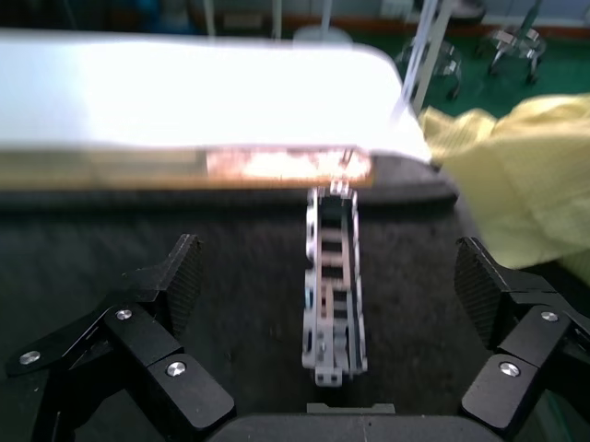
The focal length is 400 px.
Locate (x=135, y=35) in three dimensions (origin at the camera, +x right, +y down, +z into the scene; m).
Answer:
(-0.852, -0.991, 2.169)

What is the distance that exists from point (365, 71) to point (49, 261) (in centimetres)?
40.7

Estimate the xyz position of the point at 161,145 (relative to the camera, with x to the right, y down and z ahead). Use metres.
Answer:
(-0.115, -0.066, 0.351)

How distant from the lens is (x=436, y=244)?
30.0 cm

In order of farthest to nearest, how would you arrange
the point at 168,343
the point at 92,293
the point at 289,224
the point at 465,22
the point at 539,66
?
the point at 539,66 > the point at 465,22 > the point at 289,224 > the point at 92,293 > the point at 168,343

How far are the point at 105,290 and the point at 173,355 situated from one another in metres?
0.194

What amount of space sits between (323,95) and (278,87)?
0.170ft

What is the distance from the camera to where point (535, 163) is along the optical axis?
37.8 cm

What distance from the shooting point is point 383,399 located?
22.3cm

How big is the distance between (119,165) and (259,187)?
114 mm

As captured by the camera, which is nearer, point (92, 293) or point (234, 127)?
point (92, 293)

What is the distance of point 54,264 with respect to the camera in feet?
0.867

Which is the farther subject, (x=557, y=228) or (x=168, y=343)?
(x=557, y=228)

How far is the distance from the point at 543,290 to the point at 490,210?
31.1 cm

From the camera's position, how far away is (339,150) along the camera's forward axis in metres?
0.356

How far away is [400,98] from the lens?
0.469m

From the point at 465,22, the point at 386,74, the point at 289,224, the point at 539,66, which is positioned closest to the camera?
the point at 289,224

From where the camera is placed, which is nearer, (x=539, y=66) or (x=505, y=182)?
(x=505, y=182)

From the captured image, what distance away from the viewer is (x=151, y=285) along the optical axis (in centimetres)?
11.4

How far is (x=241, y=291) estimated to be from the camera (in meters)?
0.261

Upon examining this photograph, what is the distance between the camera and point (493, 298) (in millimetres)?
118

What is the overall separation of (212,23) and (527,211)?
195.7cm

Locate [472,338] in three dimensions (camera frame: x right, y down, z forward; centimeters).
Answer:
(11.3, 7.5, 25.1)
